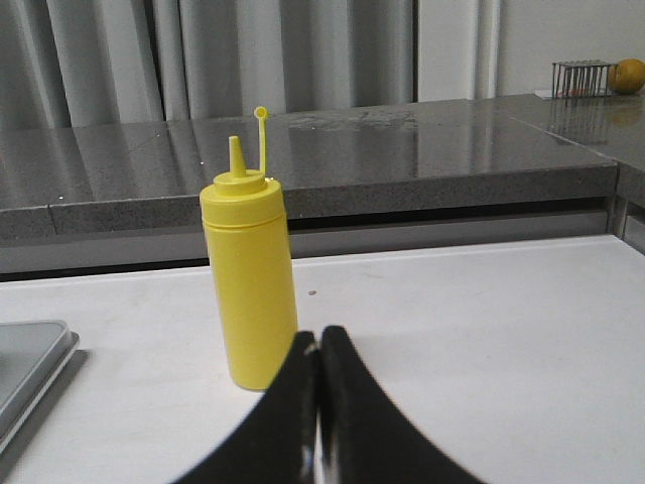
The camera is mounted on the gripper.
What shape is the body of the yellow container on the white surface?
The body of the yellow container is roughly cylindrical.
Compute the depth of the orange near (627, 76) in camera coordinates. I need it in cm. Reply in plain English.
Approximately 99.0 cm.
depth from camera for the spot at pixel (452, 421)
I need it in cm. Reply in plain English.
Somewhere near 35.6 cm.
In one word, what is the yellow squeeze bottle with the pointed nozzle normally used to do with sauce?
Dispensing
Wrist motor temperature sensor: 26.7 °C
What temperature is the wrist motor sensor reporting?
The wrist motor sensor is reporting 26.7 °C.
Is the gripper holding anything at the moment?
No, the gripper doesn't appear to be holding anything.
